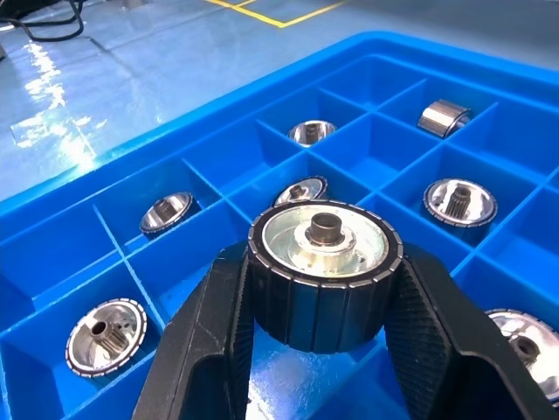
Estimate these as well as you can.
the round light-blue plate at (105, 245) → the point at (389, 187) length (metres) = Can't see any round light-blue plate.
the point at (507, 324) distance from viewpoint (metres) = 0.128
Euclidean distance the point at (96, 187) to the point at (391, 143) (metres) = 0.175
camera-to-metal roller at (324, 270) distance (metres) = 0.075
